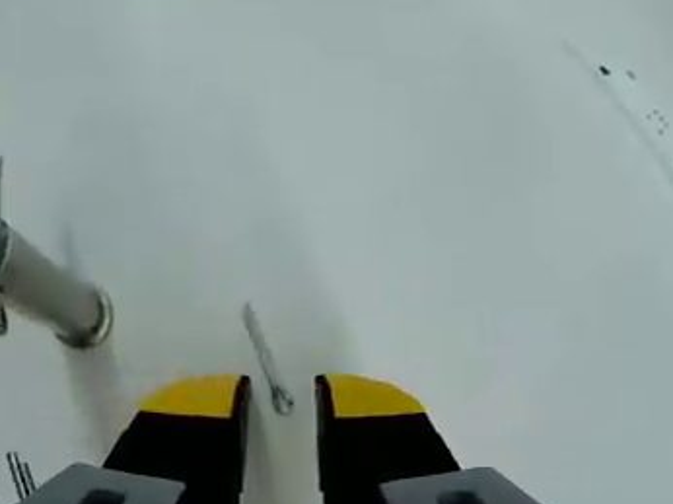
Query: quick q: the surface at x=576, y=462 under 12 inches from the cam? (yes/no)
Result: Yes.
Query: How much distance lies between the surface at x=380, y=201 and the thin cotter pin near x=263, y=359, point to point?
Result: ~3.0 inches.
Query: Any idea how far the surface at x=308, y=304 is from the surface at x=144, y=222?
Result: ~2.8 inches.
